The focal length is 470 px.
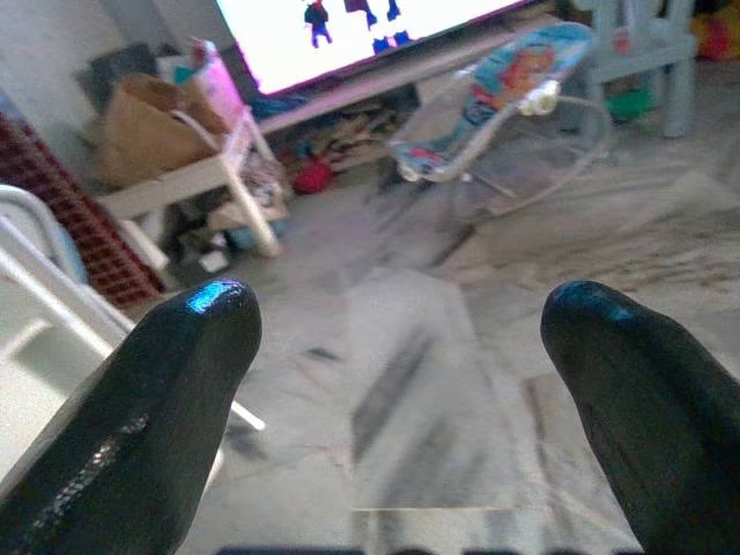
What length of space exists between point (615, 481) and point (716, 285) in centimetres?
113.0

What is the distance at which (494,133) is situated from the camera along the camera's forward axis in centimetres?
128.7

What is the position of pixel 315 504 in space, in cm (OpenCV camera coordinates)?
(-11.5, 44.9, 91.9)

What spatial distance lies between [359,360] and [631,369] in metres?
1.10

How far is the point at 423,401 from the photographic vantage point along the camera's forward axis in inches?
39.63

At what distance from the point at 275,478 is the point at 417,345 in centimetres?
42.8

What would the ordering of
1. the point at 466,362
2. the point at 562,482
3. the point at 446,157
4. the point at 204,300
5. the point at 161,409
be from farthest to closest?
1. the point at 446,157
2. the point at 466,362
3. the point at 562,482
4. the point at 204,300
5. the point at 161,409

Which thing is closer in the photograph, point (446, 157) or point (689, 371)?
point (689, 371)

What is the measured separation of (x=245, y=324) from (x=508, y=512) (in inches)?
33.47

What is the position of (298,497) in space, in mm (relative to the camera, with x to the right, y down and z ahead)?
(-150, 445, 939)

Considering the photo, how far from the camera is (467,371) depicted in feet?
3.36

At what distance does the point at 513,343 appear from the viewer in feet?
3.41

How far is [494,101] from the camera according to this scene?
4.950ft

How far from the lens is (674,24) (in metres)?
1.25

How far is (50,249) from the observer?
771mm

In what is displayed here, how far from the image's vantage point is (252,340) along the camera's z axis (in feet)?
0.33

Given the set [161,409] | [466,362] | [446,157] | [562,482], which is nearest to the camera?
[161,409]

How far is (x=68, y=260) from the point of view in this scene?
0.82m

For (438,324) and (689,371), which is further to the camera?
(438,324)

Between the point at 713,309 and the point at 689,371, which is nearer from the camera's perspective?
the point at 689,371

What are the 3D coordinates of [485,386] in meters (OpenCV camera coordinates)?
(0.231, 0.234, 0.984)

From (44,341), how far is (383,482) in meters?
0.63

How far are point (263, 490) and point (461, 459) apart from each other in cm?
41.7
